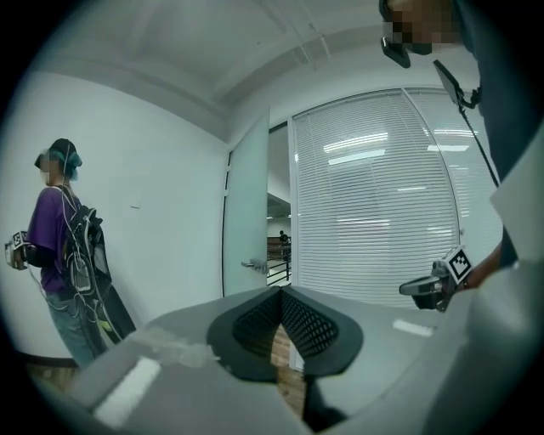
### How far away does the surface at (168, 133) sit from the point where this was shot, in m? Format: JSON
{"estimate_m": 0.963}

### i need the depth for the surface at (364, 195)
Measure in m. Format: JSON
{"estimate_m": 0.742}

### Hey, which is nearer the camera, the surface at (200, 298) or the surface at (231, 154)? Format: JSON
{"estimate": "surface at (200, 298)"}

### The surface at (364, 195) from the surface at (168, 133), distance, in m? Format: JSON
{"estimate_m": 1.863}

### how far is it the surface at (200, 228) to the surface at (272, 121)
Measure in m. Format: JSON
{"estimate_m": 1.382}

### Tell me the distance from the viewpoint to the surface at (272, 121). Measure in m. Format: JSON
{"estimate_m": 1.176}

